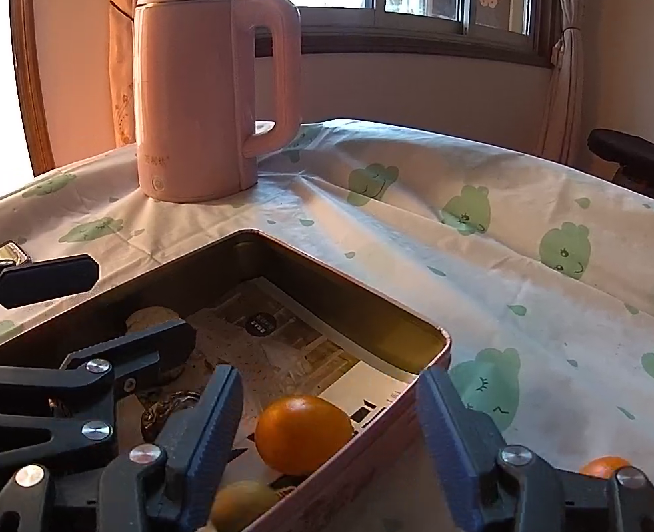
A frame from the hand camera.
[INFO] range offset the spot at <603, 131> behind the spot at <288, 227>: 1272 millimetres
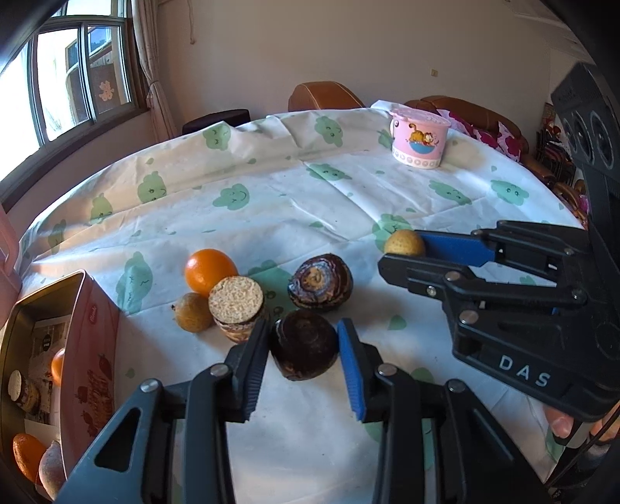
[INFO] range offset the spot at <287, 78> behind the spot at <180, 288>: 1564 millimetres
